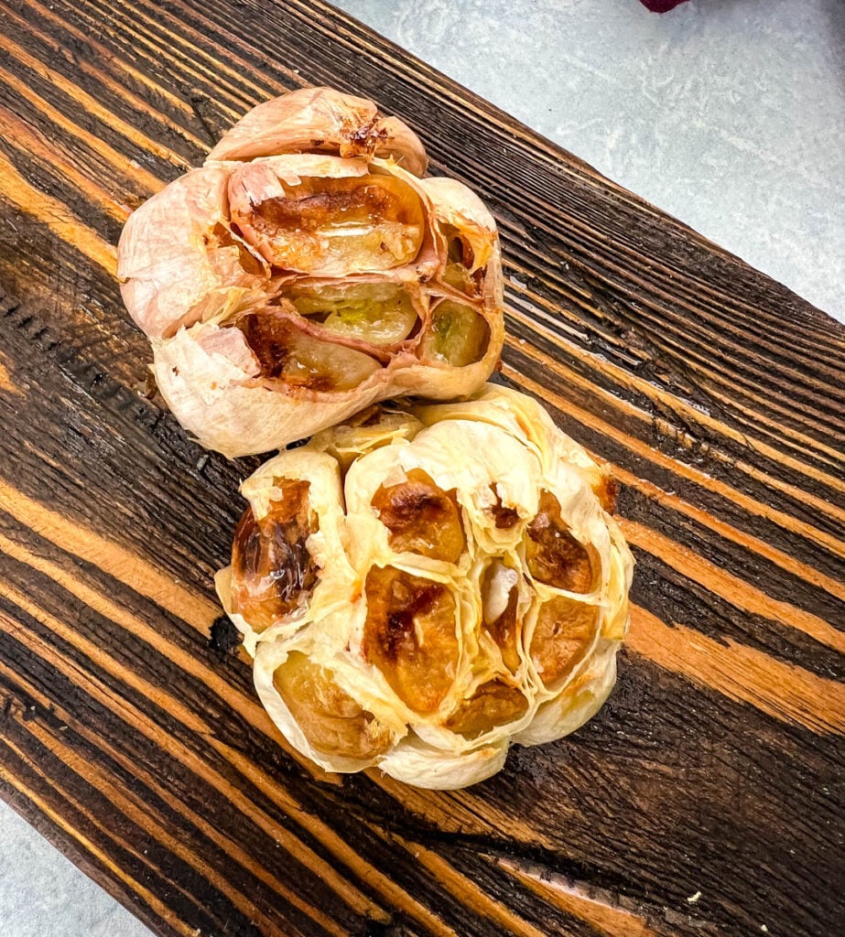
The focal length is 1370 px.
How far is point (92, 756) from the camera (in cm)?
22.9
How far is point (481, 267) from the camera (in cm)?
20.1
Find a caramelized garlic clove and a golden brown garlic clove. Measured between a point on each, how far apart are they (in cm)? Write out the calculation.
Caramelized garlic clove: pixel (327, 215), depth ≈ 19.5 cm
Golden brown garlic clove: pixel (412, 635), depth ≈ 19.4 cm
Offset in the image plane ≈ 6.1 cm
Depth offset = 19.5 - 19.4 = 0.1 cm
Straight-line distance = √(offset in the image plane² + depth offset²) = √(6.1² + 0.1²) = 6.1 cm
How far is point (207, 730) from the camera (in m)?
0.230
